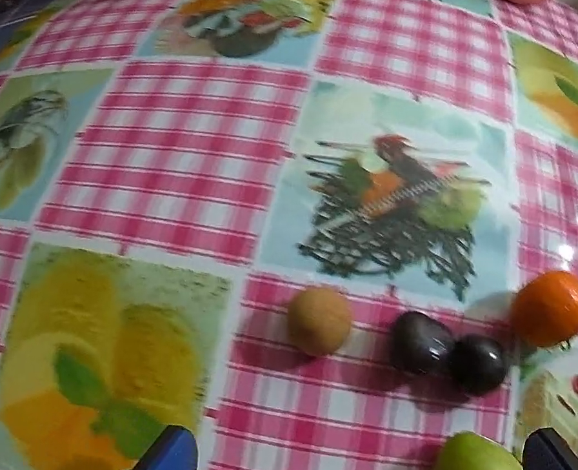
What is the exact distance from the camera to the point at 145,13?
26.0cm

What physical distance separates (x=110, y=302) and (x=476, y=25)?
30.7 centimetres

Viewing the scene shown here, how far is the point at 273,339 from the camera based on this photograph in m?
0.158

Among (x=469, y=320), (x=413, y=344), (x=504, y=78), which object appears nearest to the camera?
(x=413, y=344)

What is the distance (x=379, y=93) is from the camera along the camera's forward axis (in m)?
0.216

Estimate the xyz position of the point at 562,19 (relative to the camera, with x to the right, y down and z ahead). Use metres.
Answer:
(0.255, -0.239, 0.290)

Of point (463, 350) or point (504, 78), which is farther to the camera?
point (504, 78)

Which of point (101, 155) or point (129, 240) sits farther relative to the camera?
point (101, 155)

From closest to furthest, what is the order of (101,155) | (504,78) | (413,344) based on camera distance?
(413,344), (101,155), (504,78)

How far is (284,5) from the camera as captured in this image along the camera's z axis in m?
0.256

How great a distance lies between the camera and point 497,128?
0.684 ft

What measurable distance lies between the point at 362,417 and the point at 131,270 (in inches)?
4.71

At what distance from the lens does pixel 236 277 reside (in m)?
0.170

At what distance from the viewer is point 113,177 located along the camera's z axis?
0.195 m

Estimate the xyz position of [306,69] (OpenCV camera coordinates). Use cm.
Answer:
(0.7, -10.0, 22.4)

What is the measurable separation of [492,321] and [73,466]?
201 mm

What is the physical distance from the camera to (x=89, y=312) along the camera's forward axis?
164mm

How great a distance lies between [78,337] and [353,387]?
12.5 cm

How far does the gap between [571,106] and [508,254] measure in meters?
0.150

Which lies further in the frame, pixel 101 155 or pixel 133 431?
pixel 101 155

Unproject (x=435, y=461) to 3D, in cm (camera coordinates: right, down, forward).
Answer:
(5.8, 9.1, 13.3)

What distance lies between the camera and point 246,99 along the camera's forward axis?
0.703ft

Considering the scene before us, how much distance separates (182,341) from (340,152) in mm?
118
